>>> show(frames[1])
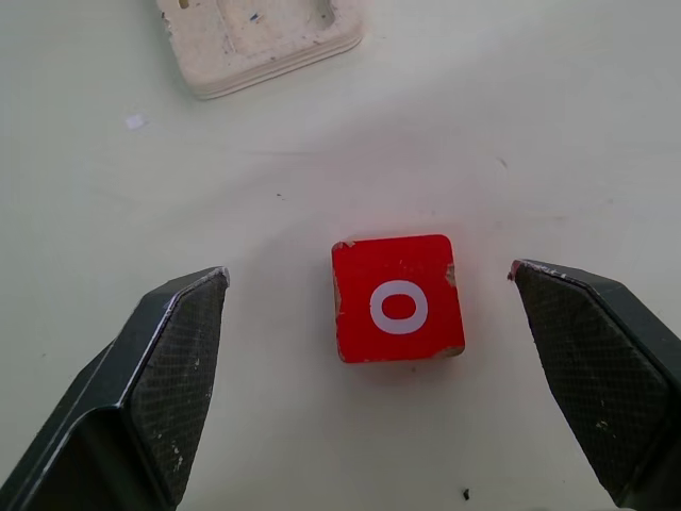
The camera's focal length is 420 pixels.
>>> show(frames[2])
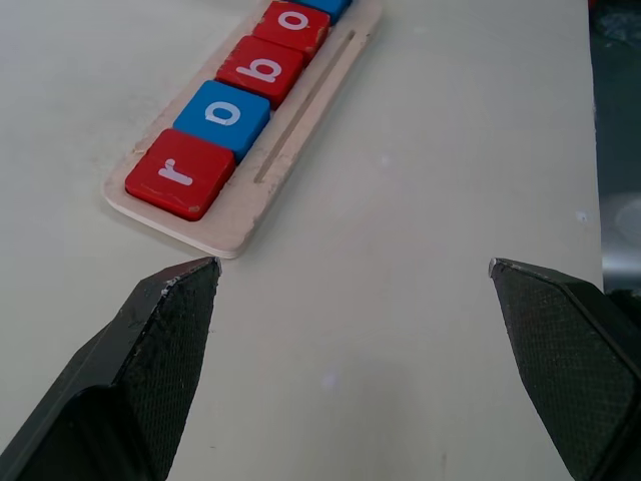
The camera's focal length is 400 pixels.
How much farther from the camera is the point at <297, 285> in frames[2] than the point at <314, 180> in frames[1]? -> 22 millimetres.
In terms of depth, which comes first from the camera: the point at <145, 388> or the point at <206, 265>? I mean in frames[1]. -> The point at <145, 388>.
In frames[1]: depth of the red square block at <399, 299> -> About 103 millimetres.
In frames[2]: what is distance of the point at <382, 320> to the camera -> About 142 millimetres.
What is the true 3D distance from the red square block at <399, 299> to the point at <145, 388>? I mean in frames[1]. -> About 61 millimetres.
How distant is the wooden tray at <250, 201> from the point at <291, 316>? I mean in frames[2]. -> About 47 millimetres.
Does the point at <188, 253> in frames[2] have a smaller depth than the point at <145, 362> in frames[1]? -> No.
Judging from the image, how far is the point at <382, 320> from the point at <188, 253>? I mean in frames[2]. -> About 75 millimetres.
